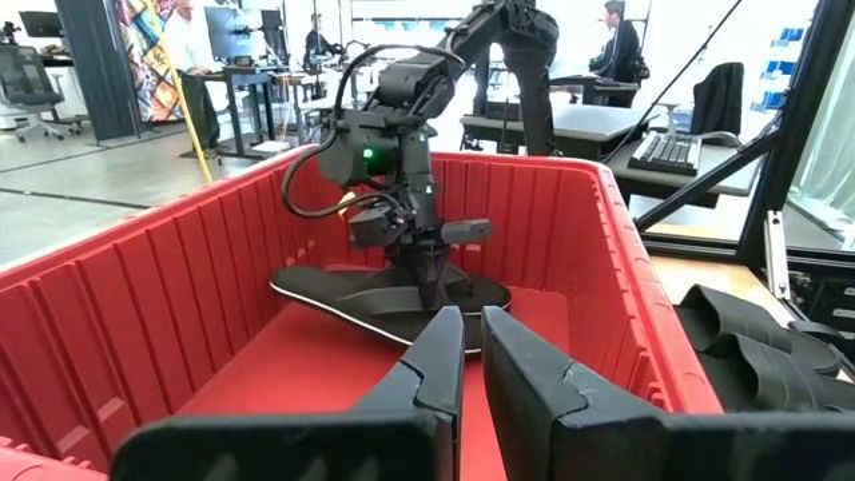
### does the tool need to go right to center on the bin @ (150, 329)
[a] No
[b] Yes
[a] No

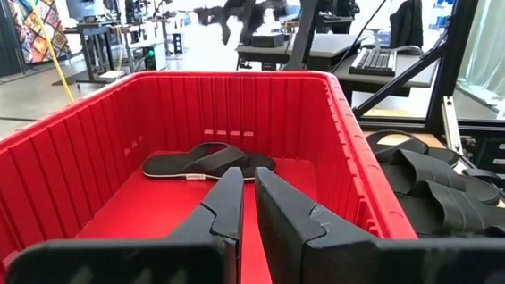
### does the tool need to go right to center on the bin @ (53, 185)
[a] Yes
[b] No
[b] No

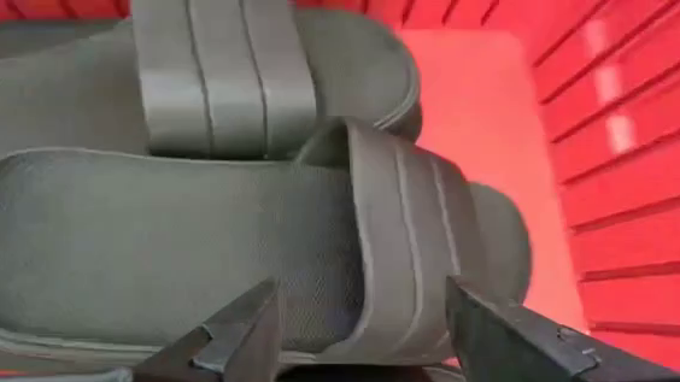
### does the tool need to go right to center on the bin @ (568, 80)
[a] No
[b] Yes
[b] Yes

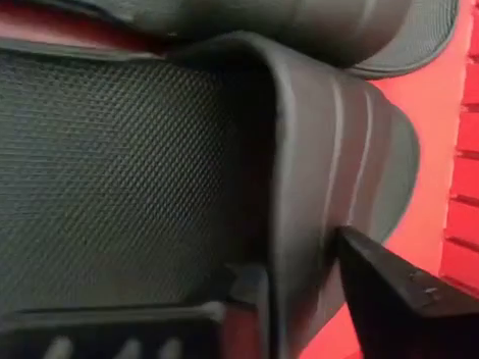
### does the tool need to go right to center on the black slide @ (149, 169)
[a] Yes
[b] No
[b] No

